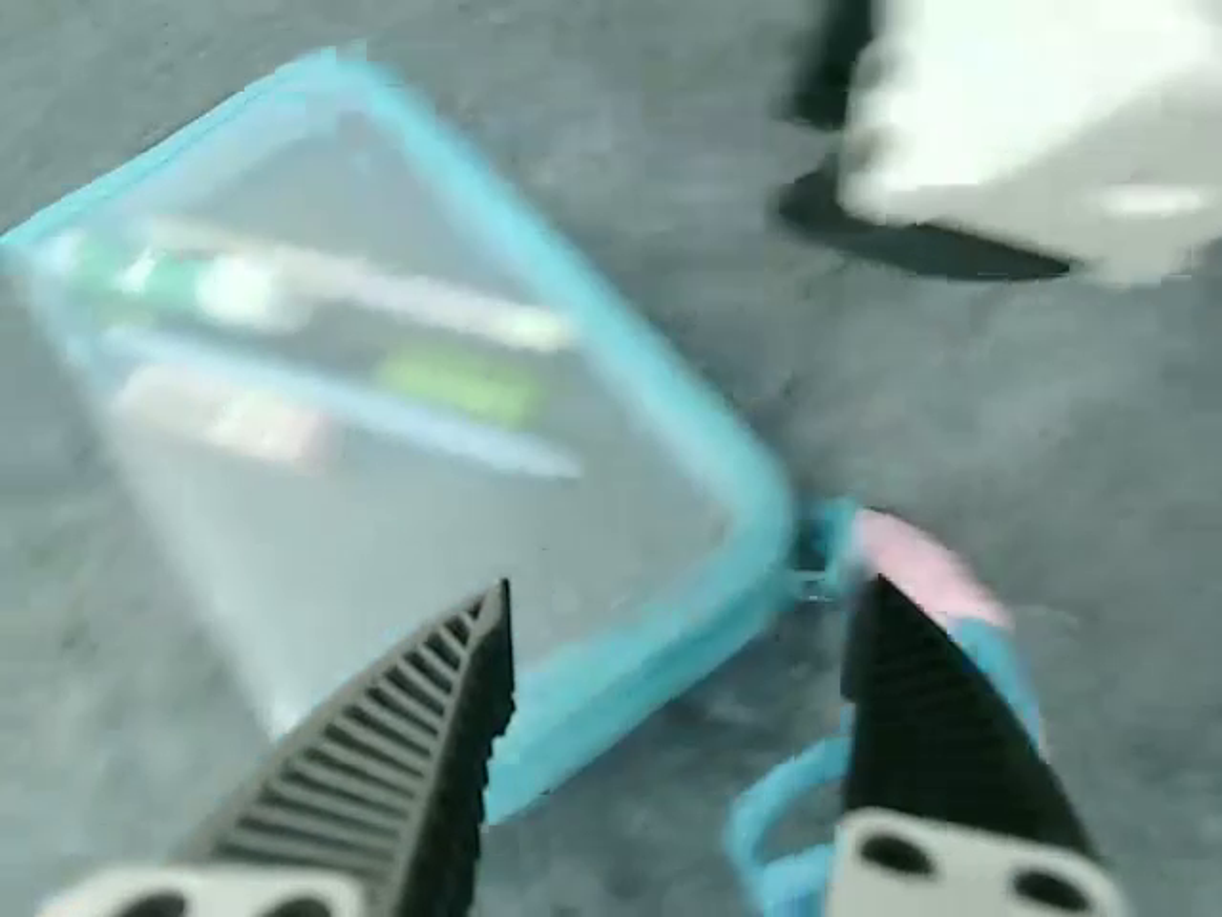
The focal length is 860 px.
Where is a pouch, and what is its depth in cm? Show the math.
Location: (382, 402)
Edge pixels: (177, 572), (624, 304)
Span in the image = sqrt((624 - 177)^2 + (572 - 304)^2) = 521 px
Actual span: about 13.7 cm
Distance from the camera = focal length * actual span / span in the image = 860 * 13.7 / 521 = 22.6 cm
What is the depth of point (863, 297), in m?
0.21
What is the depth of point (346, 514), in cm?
22.0
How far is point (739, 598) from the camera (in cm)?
18.0
